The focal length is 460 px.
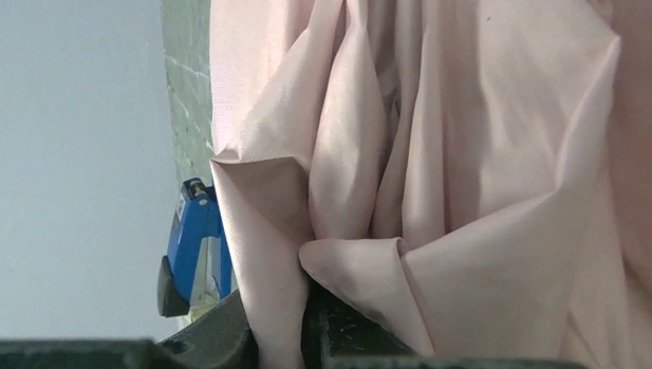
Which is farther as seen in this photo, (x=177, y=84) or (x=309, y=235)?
(x=177, y=84)

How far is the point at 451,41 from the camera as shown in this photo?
121 millimetres

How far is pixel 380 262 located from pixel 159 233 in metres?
0.56

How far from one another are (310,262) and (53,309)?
0.61 m

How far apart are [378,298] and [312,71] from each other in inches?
2.43

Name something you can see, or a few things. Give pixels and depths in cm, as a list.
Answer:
- pink fabric [466, 161]: 12.2 cm

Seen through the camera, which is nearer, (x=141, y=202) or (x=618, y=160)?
(x=618, y=160)

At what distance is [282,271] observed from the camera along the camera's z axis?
0.318 ft

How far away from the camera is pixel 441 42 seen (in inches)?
4.73

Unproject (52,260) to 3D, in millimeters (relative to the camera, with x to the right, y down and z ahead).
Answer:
(-333, 93, 543)

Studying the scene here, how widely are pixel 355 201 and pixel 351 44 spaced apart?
0.132ft

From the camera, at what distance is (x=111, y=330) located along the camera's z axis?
0.64 meters

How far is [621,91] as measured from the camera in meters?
0.11

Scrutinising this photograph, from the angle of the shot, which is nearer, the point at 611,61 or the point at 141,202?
the point at 611,61

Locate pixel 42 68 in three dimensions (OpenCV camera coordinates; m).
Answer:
(-0.279, -0.114, 0.449)

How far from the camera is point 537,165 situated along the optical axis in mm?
111

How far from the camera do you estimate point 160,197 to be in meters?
0.58

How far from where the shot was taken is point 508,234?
0.10m
